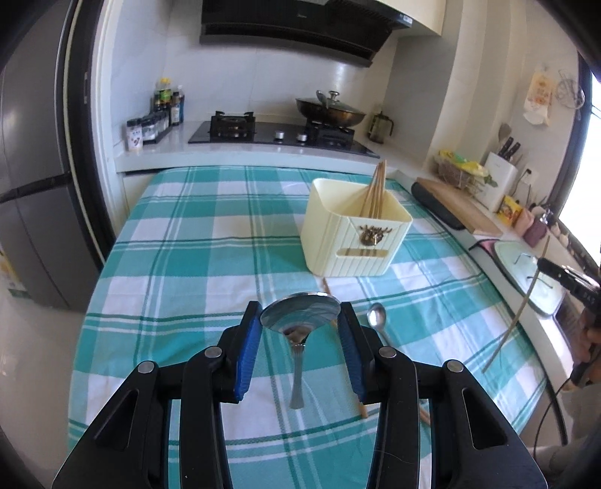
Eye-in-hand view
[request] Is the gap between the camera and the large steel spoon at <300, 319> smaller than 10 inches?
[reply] Yes.
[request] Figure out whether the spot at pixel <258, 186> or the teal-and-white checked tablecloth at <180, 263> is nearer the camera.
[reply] Pretty sure it's the teal-and-white checked tablecloth at <180, 263>.
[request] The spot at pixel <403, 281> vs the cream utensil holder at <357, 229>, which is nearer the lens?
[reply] The cream utensil holder at <357, 229>, by the look of it.
